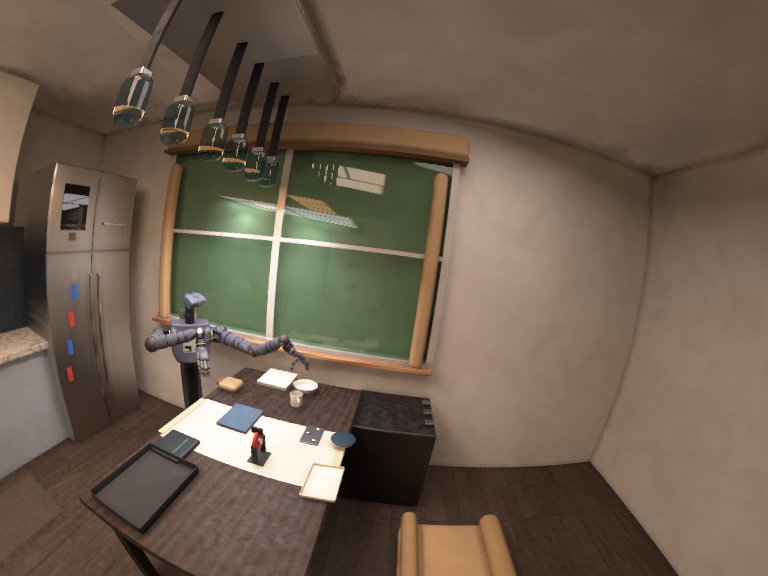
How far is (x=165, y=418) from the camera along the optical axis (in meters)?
2.265

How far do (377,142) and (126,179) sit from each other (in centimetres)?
225.6

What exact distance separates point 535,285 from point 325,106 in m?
2.220

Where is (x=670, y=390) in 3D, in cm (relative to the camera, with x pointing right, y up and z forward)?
(232.2, -83.1, 155.6)

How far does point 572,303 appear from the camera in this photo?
85.81 inches

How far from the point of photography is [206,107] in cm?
207.6

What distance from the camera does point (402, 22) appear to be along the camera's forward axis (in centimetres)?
107.6

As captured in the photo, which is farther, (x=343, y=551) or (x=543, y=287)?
(x=543, y=287)

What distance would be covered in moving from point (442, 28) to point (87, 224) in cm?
281.1

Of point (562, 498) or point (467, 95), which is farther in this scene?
point (562, 498)

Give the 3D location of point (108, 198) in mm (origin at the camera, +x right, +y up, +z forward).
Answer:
(-2334, 758, 1719)

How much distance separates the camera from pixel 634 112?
1222mm

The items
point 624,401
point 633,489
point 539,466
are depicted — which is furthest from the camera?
point 539,466

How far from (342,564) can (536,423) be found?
78.51 inches

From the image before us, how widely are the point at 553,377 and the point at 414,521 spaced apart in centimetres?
164.6

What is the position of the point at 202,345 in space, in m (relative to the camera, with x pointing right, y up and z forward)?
(-1.032, -0.327, 1.482)

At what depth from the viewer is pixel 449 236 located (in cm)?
209.9

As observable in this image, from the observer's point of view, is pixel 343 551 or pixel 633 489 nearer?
pixel 343 551

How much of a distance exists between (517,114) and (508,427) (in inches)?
101.42

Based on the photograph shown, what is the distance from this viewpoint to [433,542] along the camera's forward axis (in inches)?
55.06

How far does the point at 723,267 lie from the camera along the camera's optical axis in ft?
3.810

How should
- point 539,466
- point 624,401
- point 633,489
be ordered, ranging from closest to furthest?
point 633,489, point 624,401, point 539,466

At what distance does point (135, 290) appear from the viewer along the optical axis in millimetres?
2420
